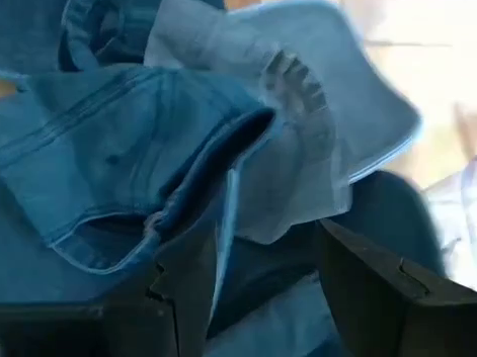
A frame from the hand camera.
Own-frame vertical fingertip shift toward the hat at column 282, row 43:
up
lateral move to align with the hat at column 282, row 43:
2.5 centimeters right
the hat at column 282, row 43 axial distance ahead of gripper:
20.6 centimeters
